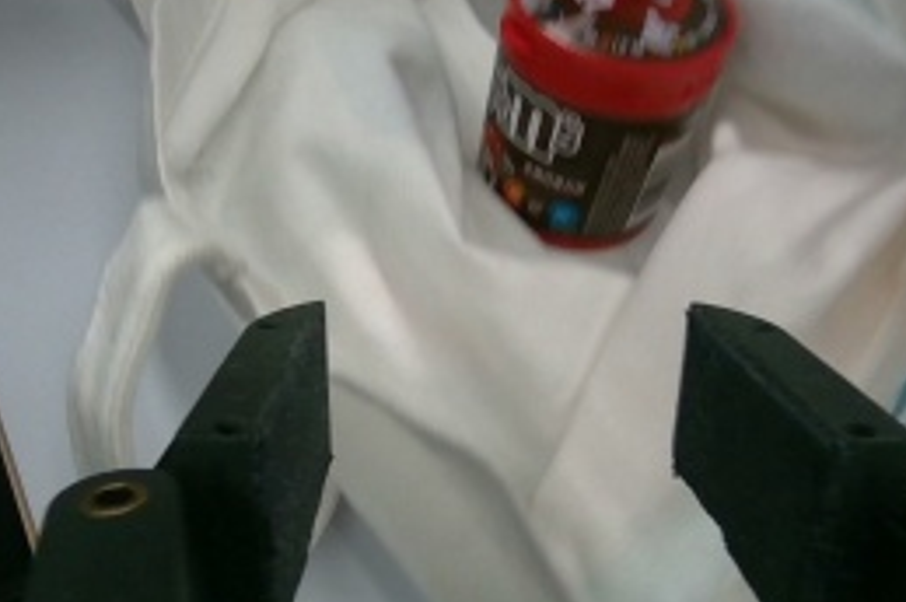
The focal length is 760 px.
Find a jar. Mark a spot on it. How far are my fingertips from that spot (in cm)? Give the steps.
Where the fingertips would meet: at (499, 369), depth ≈ 11.2 cm
Jar: at (606, 92), depth ≈ 19.8 cm
Forward = object depth - fingertip depth = 19.8 - 11.2 = 8.6 cm
Right of the fingertips ≈ 3.5 cm
Down from the fingertips ≈ -6.6 cm
Distance = √(forward² + right² + down²) = √(8.6² + 3.5² + (-6.6)²) = 11.4 cm
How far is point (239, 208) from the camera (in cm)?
21.7
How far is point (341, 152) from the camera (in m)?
0.207
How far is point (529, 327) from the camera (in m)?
0.180
